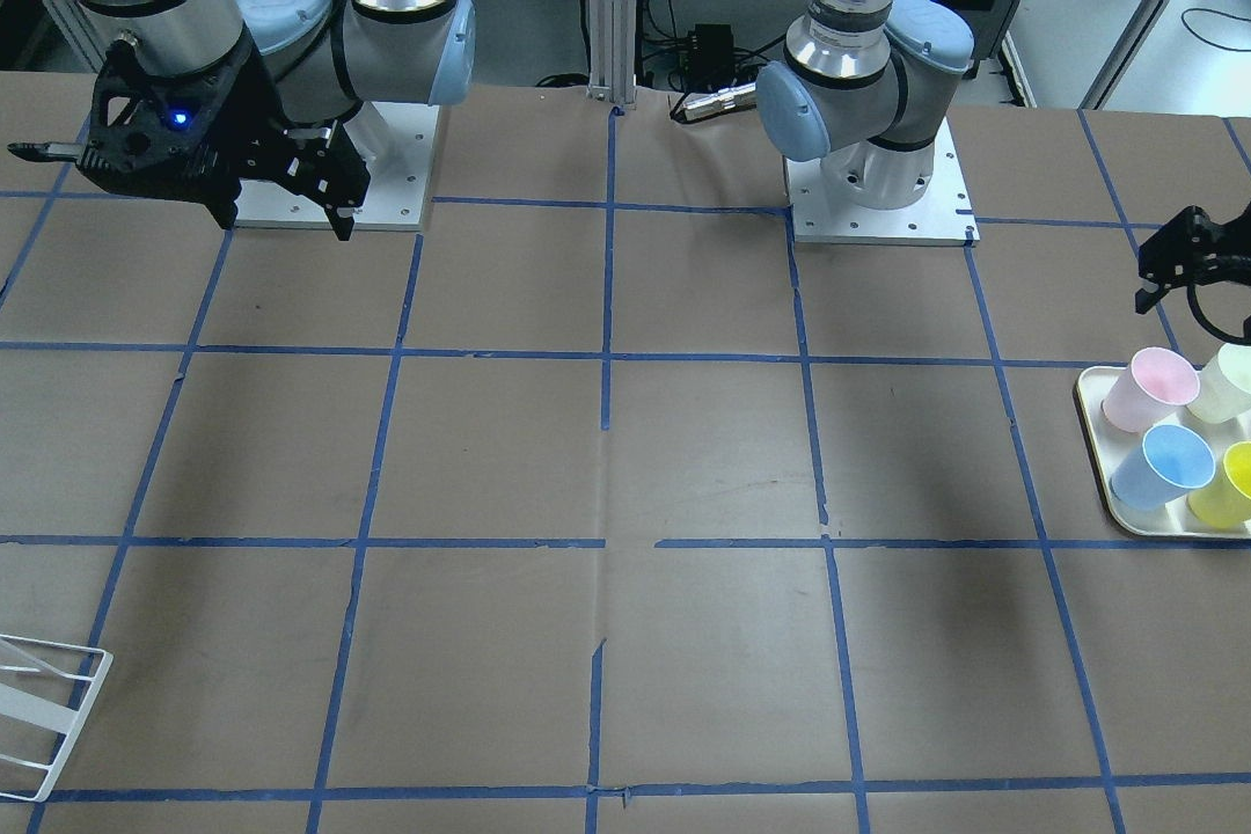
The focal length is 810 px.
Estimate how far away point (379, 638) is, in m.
0.794
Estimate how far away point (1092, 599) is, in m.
0.845
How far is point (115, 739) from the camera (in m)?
0.736
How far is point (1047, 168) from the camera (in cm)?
116.4
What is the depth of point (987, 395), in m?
0.969
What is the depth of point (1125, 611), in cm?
84.3
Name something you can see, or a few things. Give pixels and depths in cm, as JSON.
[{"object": "aluminium frame post", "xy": [611, 23], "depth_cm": 108.9}, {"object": "pink plastic cup", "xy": [1156, 379], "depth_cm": 93.6}]
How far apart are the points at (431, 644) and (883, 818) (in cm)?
45.5
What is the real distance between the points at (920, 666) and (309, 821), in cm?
58.5
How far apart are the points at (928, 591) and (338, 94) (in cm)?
87.3
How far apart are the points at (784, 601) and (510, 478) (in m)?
0.322
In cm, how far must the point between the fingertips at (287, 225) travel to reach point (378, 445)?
32.4
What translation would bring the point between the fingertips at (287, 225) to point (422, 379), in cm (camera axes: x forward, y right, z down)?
31.2, 1.0, 10.3
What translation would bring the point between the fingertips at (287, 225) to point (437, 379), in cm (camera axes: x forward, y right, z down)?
31.5, 2.7, 10.3
